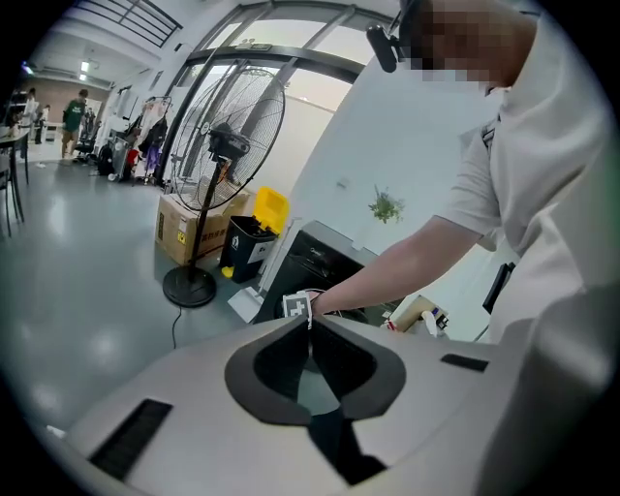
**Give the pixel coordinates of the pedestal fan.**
(229,145)

